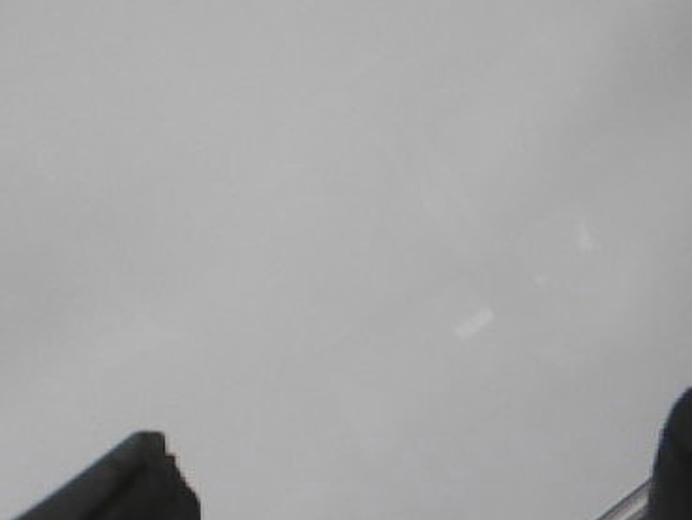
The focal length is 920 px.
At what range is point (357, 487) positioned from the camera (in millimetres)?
394

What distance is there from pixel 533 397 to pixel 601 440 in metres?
0.052

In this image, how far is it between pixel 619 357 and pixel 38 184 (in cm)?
26.3

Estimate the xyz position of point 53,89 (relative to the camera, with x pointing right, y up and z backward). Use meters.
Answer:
(-0.091, 0.053, -0.300)

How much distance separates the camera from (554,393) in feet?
1.362

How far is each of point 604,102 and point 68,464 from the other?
25.0cm

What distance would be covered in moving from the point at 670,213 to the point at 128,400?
243mm

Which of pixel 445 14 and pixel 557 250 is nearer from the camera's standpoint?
pixel 445 14

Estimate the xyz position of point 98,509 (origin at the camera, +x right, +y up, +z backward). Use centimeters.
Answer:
(-2.5, -2.5, -9.4)

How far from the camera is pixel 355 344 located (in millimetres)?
370

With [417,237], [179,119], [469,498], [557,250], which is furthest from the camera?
[469,498]

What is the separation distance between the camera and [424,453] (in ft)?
1.315

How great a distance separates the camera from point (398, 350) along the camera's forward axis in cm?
37.9

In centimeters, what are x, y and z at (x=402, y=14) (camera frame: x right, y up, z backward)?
(2.0, 8.7, -33.0)

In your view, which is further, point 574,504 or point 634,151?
point 574,504

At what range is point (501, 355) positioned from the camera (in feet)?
1.303

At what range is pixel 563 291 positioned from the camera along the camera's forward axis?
15.63 inches

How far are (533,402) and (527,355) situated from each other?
0.082 feet

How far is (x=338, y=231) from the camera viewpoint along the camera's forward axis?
35.1cm

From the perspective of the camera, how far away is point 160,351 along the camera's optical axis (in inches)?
13.47

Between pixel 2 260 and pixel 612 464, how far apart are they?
0.294 metres

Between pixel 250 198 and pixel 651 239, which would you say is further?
pixel 651 239

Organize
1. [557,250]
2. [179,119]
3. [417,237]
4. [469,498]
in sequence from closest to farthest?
[179,119] < [417,237] < [557,250] < [469,498]
